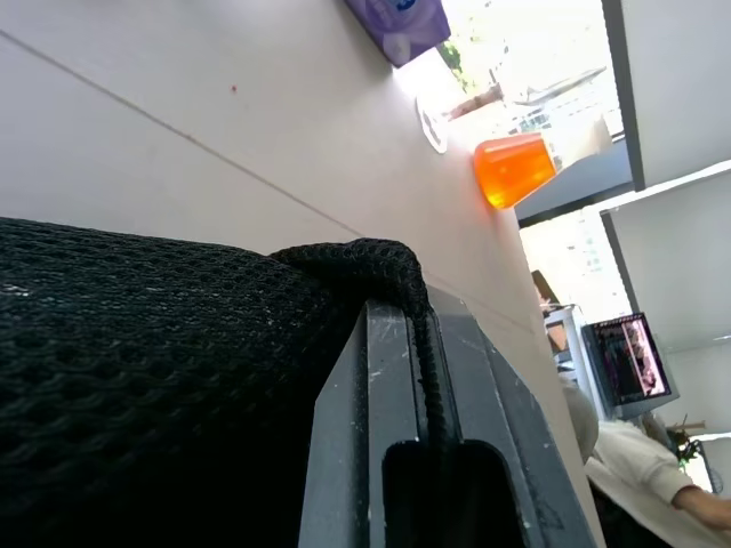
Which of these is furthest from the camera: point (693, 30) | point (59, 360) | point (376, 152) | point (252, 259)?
point (693, 30)

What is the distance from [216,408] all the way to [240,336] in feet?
0.04

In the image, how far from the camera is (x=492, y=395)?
6.4cm

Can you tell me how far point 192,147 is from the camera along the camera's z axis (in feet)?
0.58

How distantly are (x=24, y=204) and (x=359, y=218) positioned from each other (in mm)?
189

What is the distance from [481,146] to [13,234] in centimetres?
61.0

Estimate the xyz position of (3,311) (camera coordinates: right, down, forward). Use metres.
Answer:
(-0.051, 0.005, 0.063)

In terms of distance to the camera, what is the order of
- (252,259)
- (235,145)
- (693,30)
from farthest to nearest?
(693,30) > (235,145) > (252,259)

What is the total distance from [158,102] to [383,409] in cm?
15.7

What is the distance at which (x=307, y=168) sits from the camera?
0.807ft

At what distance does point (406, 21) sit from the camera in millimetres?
394

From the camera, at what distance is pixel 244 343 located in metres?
0.07

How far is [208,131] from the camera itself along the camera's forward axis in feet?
0.61

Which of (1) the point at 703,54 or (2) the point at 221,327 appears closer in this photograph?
(2) the point at 221,327

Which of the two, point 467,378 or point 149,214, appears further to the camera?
point 149,214

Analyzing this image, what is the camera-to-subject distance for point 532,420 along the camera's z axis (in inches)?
2.46

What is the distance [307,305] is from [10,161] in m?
0.09

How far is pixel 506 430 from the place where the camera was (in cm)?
6.0

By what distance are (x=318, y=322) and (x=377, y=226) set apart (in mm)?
218

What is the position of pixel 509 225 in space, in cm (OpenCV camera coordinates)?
(22.5, -8.1, 70.6)

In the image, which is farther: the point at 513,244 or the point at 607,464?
the point at 607,464

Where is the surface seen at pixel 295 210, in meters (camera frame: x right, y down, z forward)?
(-0.035, -0.033, 0.225)

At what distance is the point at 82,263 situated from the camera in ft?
0.26
